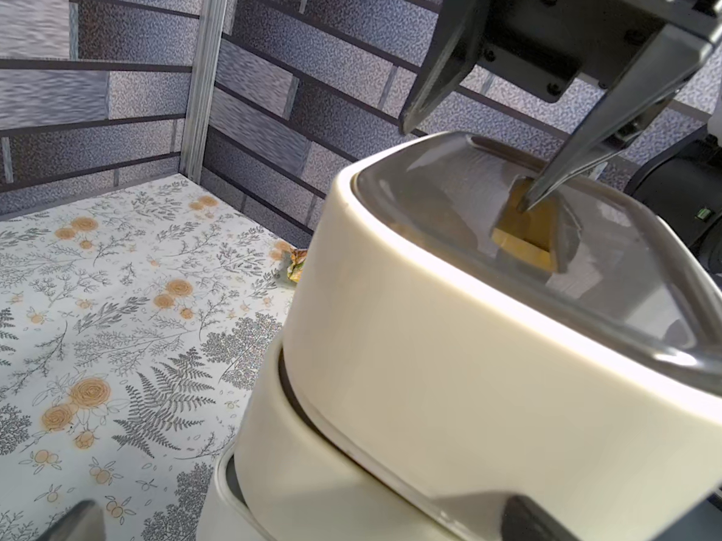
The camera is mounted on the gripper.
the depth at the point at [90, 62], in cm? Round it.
63 cm
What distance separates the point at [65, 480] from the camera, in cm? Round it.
34 cm
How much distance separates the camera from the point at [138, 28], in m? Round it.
0.69 m
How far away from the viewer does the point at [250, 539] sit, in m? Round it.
0.17 m
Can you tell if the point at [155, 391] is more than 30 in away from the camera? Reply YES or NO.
NO
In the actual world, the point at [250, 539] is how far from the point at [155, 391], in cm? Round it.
35 cm
